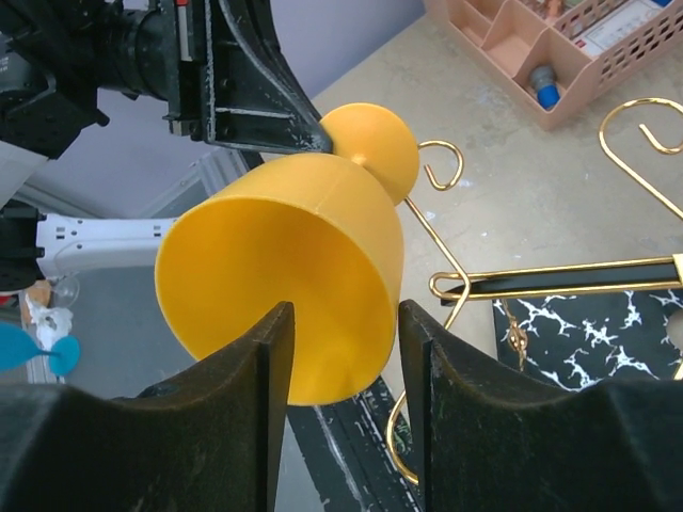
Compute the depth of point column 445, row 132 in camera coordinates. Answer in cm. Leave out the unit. 65.2
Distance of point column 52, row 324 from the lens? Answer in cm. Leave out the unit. 81.8
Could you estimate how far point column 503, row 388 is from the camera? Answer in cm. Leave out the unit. 7.2
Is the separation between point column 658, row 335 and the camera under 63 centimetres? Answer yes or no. Yes
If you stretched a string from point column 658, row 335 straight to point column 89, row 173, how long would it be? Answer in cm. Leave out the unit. 87.8
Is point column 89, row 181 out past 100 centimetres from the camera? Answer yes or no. No
